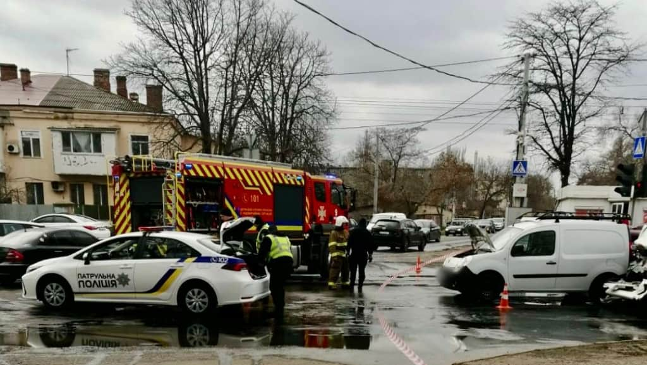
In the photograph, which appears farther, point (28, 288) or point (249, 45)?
point (249, 45)

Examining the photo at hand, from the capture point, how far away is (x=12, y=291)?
10.6m

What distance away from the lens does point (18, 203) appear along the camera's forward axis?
29891 millimetres

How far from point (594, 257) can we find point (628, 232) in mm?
1037

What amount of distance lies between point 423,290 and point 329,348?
5568 millimetres

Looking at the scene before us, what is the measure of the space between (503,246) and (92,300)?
26.3 feet

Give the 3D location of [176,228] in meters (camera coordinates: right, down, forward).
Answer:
(-3.38, 1.05, 10.76)

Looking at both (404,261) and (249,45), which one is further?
(249,45)

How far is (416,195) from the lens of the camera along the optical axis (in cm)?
5897

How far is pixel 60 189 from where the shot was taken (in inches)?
1216

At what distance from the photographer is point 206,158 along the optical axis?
456 inches

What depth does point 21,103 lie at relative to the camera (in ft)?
104

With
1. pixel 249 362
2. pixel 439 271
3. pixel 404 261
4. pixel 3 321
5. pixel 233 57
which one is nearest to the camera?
pixel 249 362

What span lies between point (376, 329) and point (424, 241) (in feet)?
59.2

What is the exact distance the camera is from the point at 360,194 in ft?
208

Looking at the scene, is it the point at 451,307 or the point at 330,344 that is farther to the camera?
the point at 451,307

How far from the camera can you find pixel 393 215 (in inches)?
1011

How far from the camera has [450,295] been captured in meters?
10.8

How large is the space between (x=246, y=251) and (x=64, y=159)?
87.3 feet

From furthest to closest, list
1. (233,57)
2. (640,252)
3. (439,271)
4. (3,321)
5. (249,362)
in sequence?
(233,57) > (439,271) > (640,252) > (3,321) > (249,362)

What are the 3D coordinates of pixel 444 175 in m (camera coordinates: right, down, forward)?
(15.54, -0.93, 60.12)

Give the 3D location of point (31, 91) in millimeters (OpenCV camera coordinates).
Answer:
(-21203, -6579, 33969)

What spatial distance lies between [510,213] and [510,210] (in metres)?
0.09
